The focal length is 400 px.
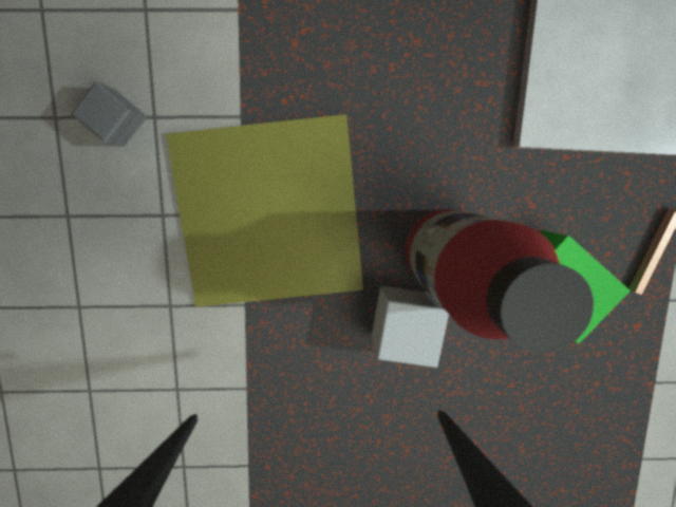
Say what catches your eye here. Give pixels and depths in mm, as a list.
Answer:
- cube [109, 114]: 204 mm
- block [409, 326]: 214 mm
- tile [267, 209]: 232 mm
- bottle [500, 280]: 133 mm

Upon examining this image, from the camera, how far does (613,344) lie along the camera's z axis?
25.3cm

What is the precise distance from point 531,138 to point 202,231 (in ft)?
0.643

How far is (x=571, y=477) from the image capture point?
270mm

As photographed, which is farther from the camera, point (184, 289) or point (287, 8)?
point (184, 289)

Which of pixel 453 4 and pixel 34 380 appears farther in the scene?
pixel 34 380

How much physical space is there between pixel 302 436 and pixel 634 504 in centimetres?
23.5

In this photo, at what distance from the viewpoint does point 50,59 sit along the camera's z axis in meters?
0.219

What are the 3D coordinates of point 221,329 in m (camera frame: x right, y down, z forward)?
(-0.073, 0.047, 0.248)

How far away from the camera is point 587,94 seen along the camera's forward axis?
21.9cm

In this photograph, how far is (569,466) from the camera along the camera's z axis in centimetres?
26.8

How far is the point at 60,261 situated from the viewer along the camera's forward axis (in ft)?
0.783

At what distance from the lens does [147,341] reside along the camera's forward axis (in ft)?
0.815

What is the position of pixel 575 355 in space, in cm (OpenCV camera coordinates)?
(15.2, 6.5, 25.4)

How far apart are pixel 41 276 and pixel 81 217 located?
45 mm

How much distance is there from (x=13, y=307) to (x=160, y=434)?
12.0 cm

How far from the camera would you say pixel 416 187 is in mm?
234
